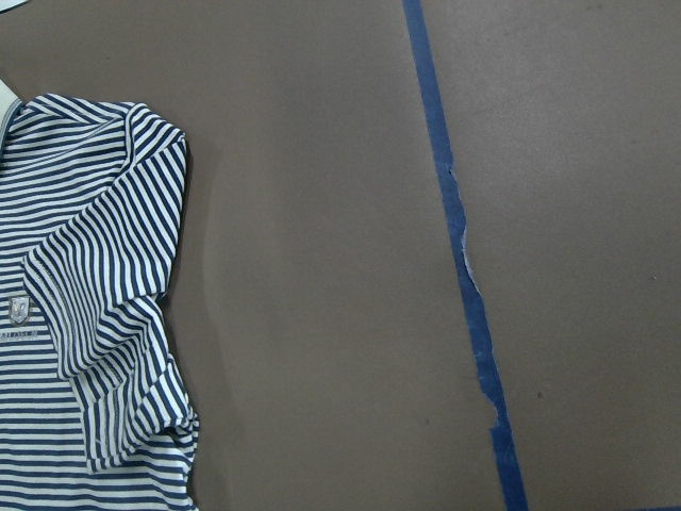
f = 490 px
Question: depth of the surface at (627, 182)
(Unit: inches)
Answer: 9.3 in

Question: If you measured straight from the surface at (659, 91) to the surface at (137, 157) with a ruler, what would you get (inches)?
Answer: 11.5 in

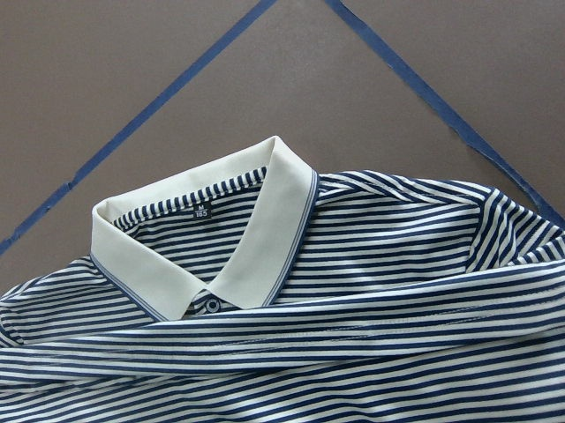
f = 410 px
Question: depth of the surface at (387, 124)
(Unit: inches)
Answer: 11.4 in

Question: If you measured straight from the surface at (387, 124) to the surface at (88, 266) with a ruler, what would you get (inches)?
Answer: 10.0 in

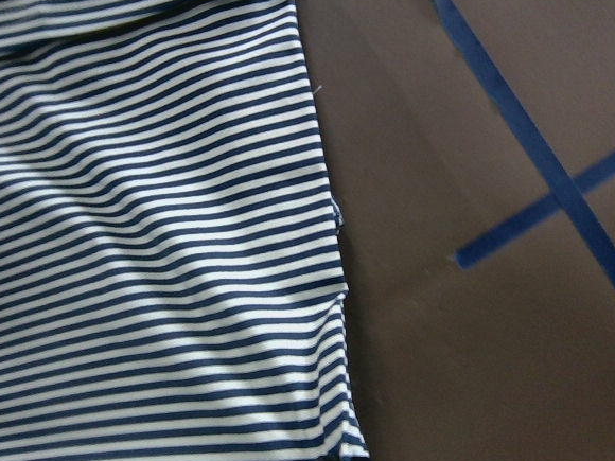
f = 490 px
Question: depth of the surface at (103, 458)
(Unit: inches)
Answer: 9.3 in

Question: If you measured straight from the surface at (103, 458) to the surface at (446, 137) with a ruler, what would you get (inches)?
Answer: 8.8 in

